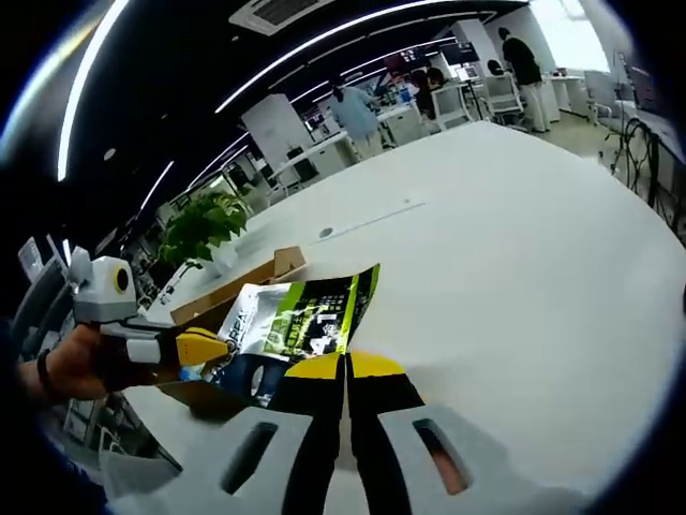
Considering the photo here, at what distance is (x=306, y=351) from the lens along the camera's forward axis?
0.15 m

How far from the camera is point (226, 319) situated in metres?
0.19

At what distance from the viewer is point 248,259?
28.35 inches

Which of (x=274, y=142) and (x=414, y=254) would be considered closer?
(x=414, y=254)

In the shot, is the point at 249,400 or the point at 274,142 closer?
the point at 249,400

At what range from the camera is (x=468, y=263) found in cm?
27.6

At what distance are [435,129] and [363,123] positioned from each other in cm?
82.9

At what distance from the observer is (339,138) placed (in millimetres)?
2941

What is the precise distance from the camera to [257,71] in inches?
109.82

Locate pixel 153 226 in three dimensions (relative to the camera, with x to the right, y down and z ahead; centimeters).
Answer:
(-517.8, -72.1, 452.5)

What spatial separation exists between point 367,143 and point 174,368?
2814mm

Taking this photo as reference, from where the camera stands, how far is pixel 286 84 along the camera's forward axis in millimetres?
4229

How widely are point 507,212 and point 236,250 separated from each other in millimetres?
940

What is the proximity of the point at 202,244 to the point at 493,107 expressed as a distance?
313.6 cm

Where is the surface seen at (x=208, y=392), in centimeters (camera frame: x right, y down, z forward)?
(-19.1, 19.6, 23.2)

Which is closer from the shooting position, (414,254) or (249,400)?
(249,400)

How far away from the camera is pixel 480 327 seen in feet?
0.66

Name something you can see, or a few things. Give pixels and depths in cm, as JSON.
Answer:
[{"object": "white table", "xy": [515, 236], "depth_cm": 26.0}]
